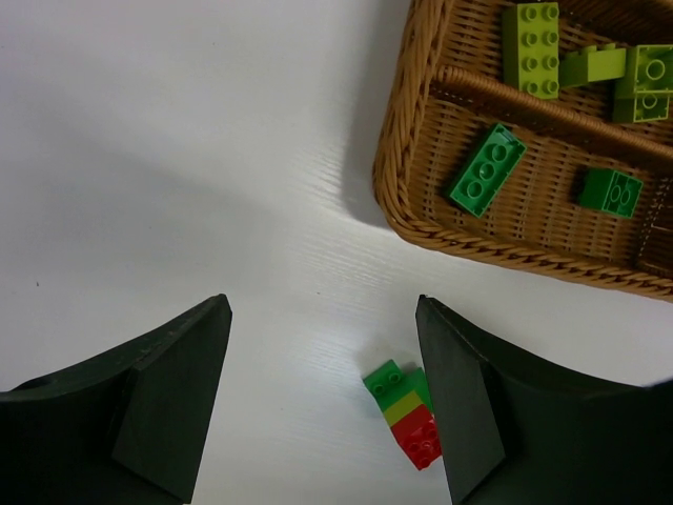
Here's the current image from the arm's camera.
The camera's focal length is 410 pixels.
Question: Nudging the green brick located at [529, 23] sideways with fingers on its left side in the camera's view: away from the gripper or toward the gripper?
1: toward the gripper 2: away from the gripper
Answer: 2

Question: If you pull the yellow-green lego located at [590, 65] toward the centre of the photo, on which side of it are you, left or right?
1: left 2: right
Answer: 1

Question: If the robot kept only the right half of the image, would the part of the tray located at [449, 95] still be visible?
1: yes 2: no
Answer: 1

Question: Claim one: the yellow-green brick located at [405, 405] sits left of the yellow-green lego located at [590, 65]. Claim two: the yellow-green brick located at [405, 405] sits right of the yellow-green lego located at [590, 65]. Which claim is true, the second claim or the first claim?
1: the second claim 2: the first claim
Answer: 2

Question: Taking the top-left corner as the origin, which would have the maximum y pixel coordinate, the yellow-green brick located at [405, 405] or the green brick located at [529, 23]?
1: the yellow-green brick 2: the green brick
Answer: 1

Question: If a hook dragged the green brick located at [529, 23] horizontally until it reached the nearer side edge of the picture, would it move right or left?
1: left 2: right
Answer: 2

